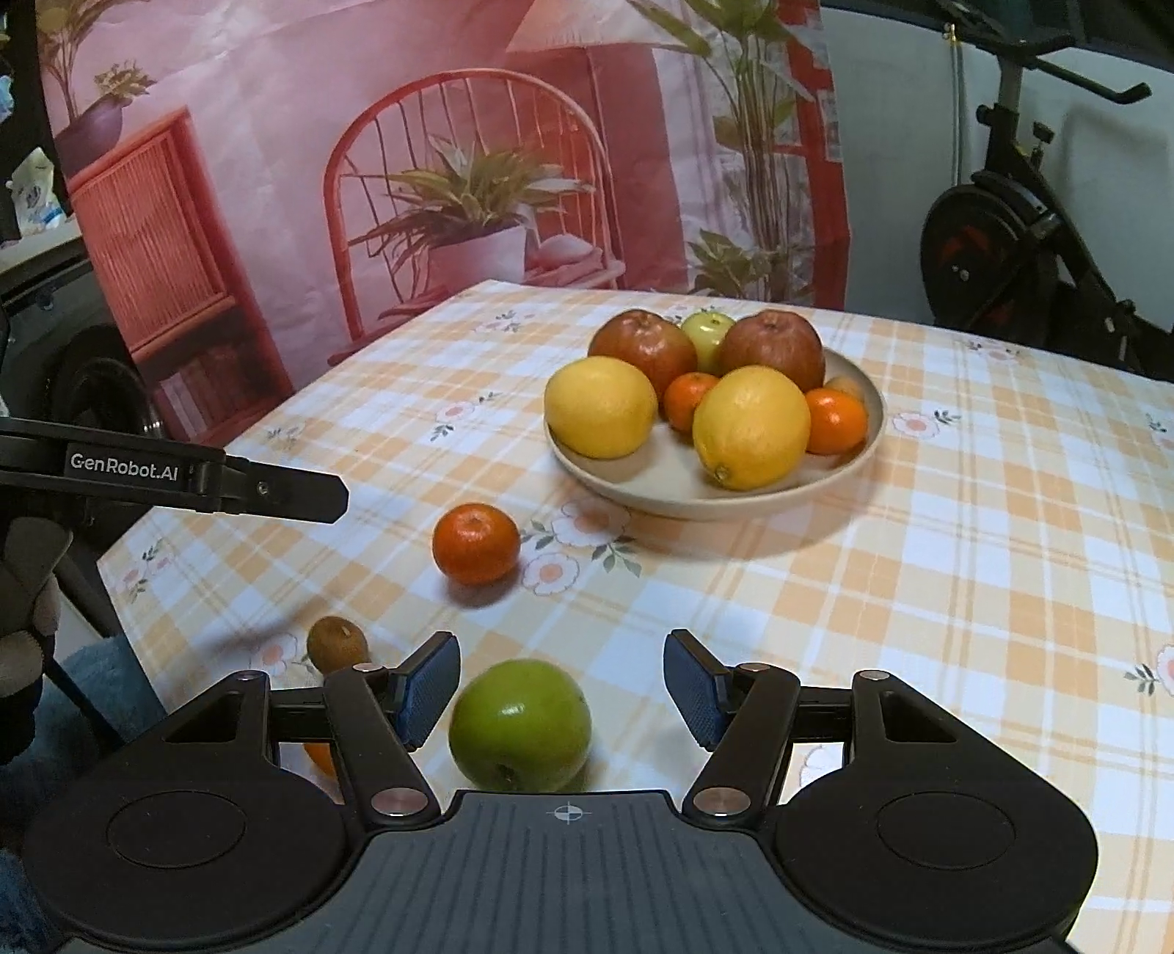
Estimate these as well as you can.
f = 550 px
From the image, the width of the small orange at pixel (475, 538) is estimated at 4.0 cm.
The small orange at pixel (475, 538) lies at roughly 23.9 cm from the camera.
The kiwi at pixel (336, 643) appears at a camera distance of 21.4 cm.
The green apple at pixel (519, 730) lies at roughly 12.7 cm from the camera.
